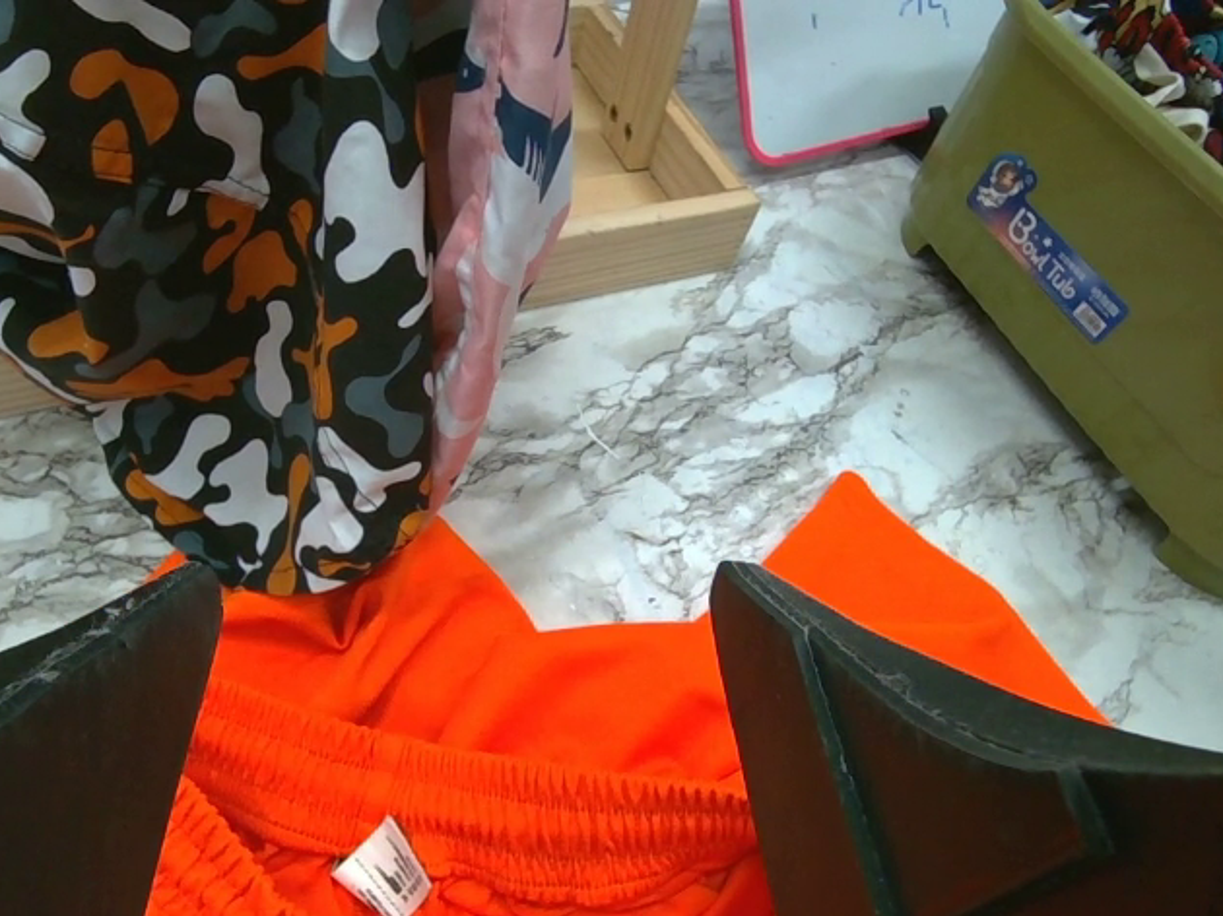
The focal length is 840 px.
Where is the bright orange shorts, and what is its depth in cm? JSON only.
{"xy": [528, 757], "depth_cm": 32.7}
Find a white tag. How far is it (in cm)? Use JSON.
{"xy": [379, 874], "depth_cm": 30.5}
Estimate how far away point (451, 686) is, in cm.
35.4
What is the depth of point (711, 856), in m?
0.29
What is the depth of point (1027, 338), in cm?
49.6
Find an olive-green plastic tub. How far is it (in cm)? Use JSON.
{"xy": [1190, 392], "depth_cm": 41.2}
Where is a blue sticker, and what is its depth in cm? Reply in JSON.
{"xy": [1093, 309], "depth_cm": 44.9}
